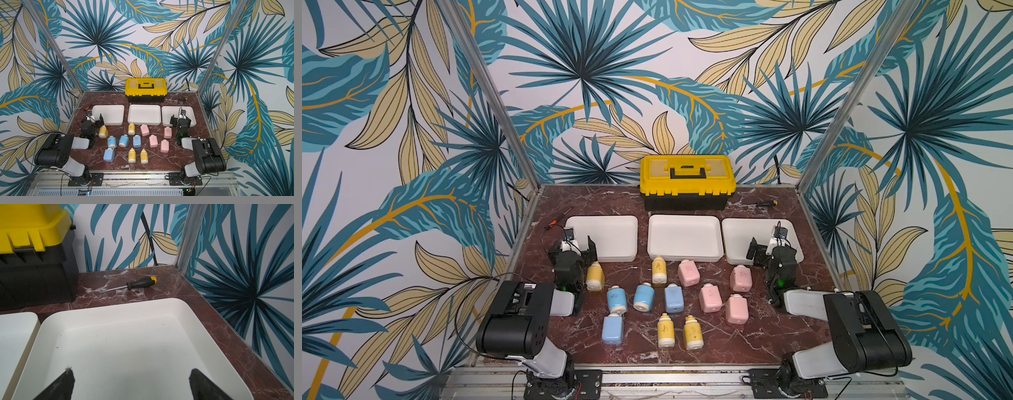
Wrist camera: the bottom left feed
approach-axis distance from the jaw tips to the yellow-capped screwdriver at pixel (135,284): 0.265 meters
